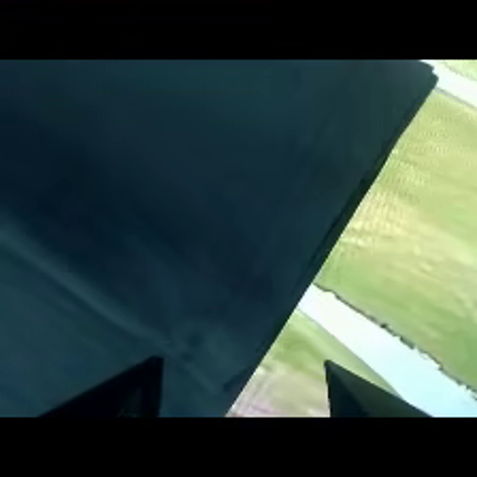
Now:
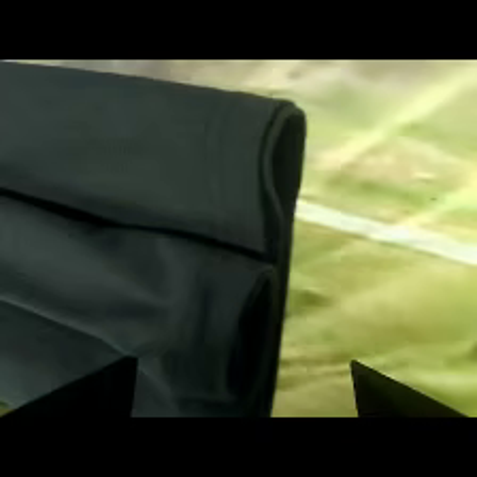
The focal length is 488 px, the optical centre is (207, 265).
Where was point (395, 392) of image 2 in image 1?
on the gripper
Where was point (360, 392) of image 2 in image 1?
on the gripper
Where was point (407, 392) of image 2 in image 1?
on the gripper
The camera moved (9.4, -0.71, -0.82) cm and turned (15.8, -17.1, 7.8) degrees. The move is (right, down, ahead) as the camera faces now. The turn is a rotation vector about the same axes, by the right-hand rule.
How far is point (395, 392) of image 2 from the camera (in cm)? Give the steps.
In image 1: it moves with the camera, so can't triangulate
Depth by eye: about 13.0 cm
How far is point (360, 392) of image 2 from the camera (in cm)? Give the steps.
In image 1: it moves with the camera, so can't triangulate
Depth by eye: about 14.9 cm
